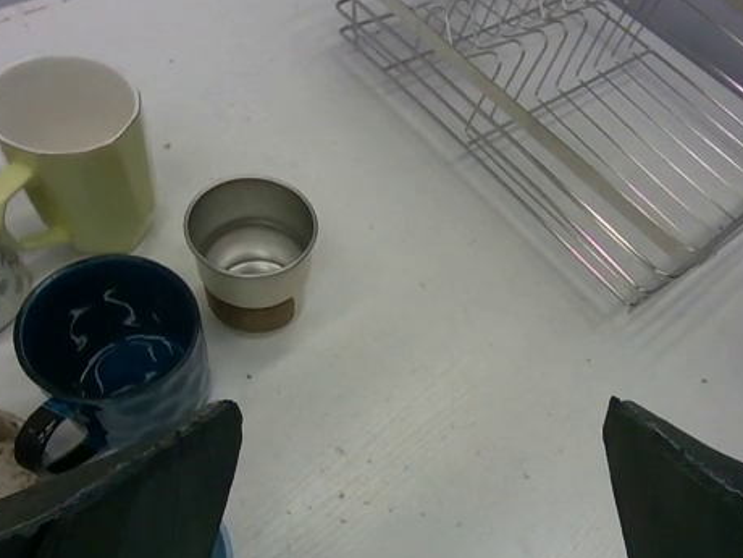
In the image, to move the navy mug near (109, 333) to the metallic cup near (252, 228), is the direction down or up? Up.
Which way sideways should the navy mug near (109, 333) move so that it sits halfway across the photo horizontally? Right.
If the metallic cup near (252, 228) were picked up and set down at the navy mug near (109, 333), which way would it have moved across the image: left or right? Left.
